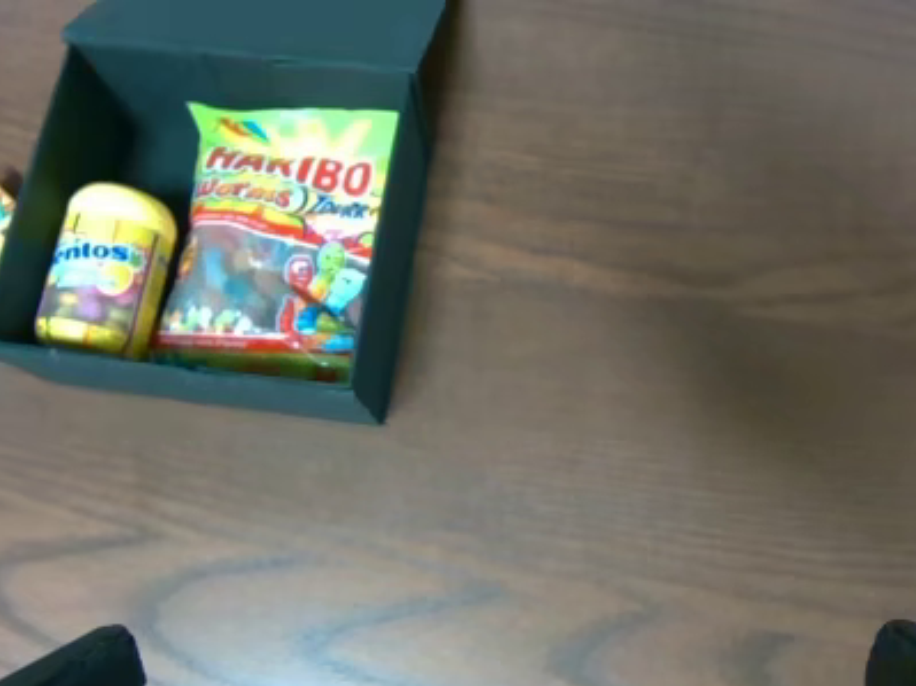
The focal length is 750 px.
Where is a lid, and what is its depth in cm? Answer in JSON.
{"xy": [359, 42], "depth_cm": 40.7}
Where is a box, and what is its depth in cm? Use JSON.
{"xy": [161, 53], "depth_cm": 40.7}
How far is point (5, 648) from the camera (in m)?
0.41
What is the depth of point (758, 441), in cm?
42.7
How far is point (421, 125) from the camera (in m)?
0.43
